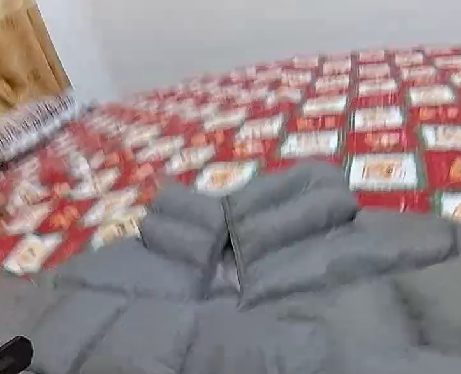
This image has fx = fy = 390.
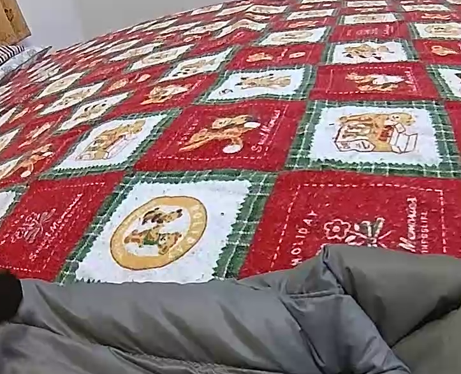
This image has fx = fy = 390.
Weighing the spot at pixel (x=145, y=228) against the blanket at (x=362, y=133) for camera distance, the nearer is the spot at pixel (x=145, y=228).
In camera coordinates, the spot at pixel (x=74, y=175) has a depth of 27cm.
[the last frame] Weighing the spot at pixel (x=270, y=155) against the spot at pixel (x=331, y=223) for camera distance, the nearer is the spot at pixel (x=331, y=223).
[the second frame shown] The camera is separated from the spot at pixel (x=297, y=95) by 29cm.
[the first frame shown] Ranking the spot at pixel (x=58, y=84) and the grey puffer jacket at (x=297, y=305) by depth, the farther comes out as the spot at pixel (x=58, y=84).
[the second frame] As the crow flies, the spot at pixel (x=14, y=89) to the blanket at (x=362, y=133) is 96cm.
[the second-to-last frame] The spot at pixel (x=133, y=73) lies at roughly 240cm from the camera.
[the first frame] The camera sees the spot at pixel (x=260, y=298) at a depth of 27cm.
